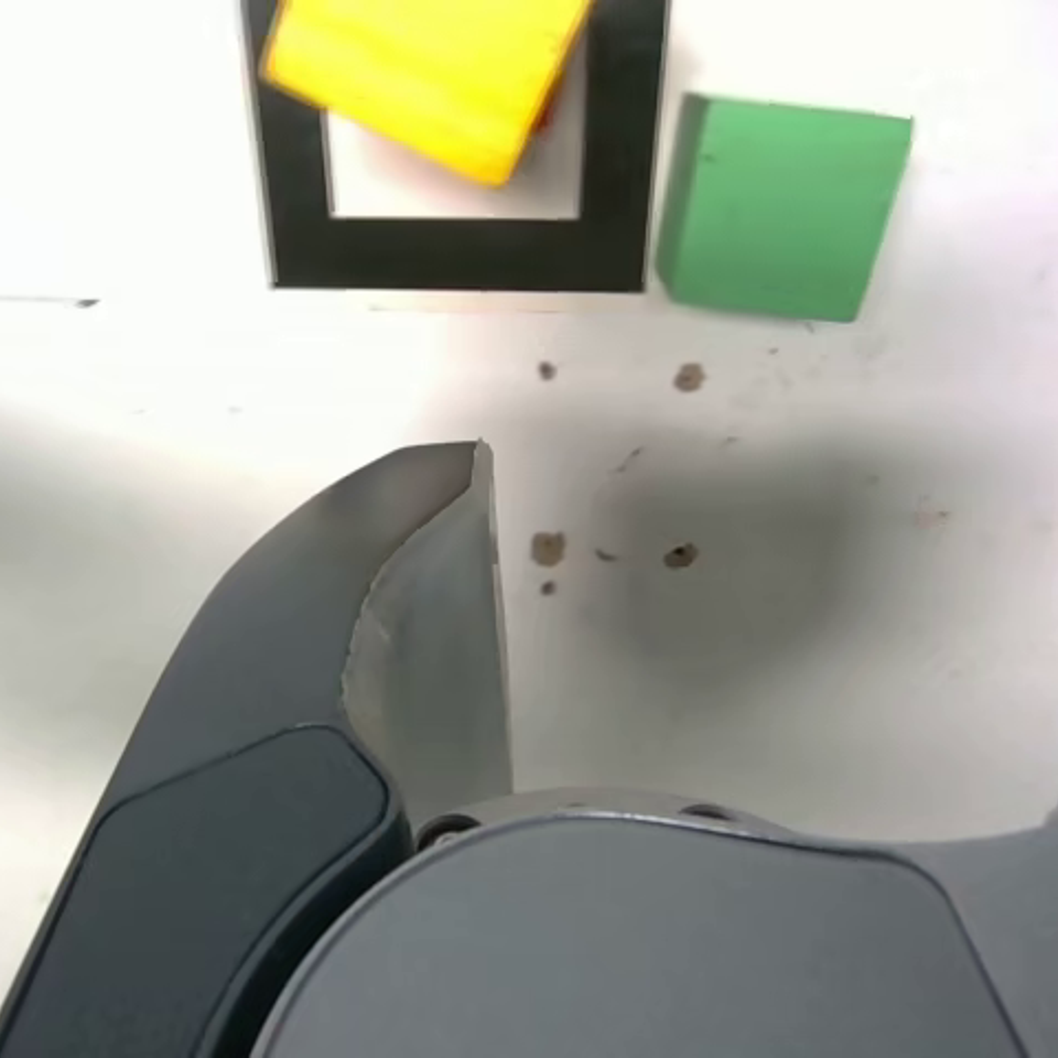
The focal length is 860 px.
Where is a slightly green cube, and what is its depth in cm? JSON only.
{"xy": [779, 203], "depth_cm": 16.9}
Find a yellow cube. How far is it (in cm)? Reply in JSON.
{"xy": [450, 78], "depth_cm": 12.7}
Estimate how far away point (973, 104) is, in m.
0.193
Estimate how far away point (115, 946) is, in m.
0.061
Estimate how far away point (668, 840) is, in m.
0.059
